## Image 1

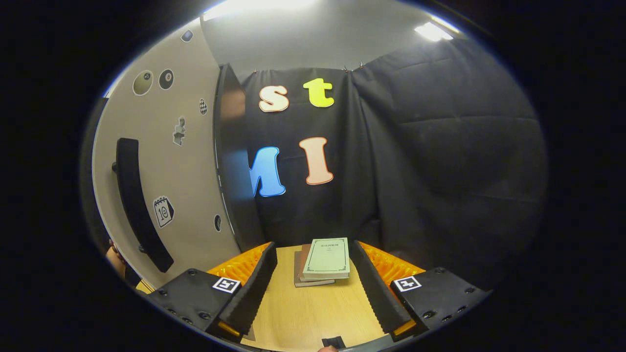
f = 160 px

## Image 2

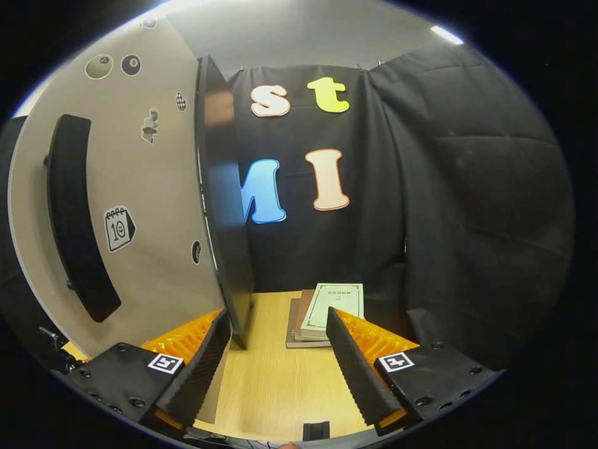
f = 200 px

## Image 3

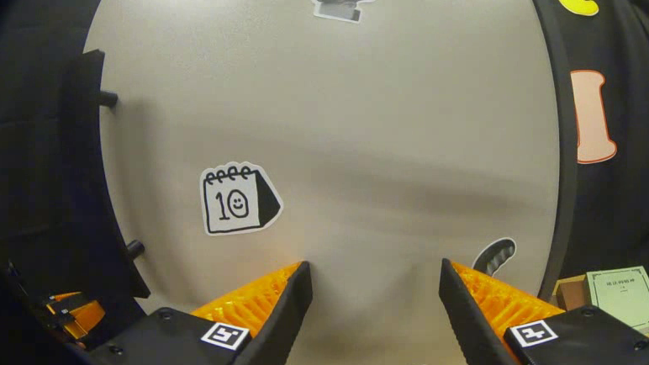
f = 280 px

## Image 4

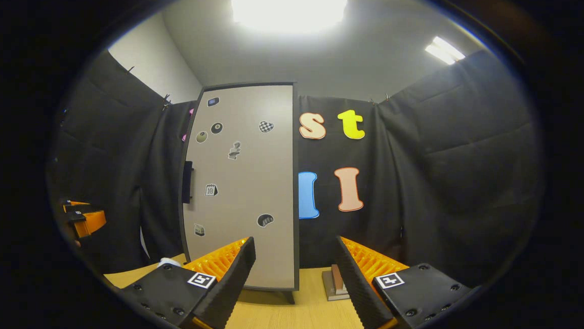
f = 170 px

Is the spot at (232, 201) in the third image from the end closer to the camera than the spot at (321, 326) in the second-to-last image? No.
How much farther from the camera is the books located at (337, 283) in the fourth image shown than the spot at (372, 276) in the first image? 368 millimetres.
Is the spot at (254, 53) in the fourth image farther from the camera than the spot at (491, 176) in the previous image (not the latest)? Yes.
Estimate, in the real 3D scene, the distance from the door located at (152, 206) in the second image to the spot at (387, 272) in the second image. 922 millimetres.
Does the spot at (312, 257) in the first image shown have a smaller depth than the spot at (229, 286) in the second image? No.
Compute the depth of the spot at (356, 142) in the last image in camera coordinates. 1046 millimetres.
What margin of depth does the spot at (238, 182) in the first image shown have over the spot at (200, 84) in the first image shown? 250 millimetres.
